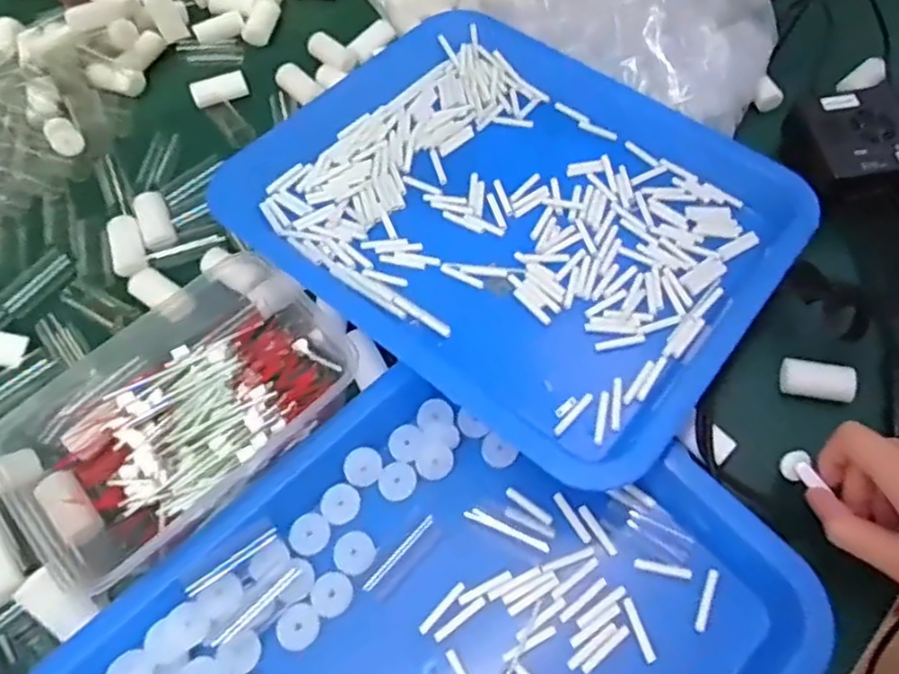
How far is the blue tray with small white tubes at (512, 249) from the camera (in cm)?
48.5
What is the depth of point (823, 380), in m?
0.43
